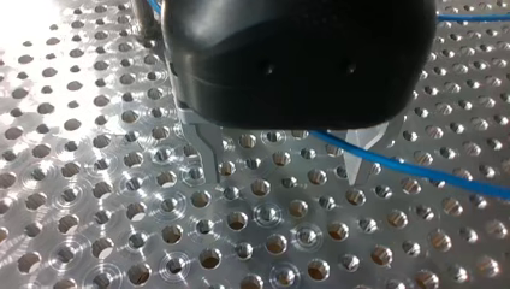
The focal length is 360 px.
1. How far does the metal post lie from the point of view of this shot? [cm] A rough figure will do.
Depth: 23 centimetres.
